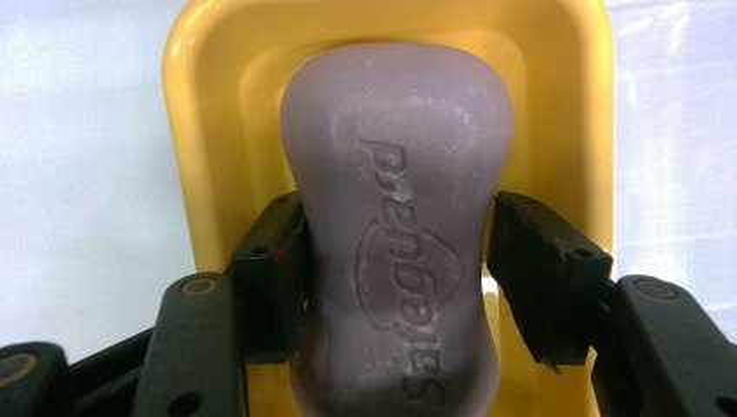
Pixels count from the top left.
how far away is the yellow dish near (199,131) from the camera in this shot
around 2.9 inches
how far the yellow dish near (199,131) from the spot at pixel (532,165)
around 3.0 inches
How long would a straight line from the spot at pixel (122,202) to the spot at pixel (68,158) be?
around 0.8 inches
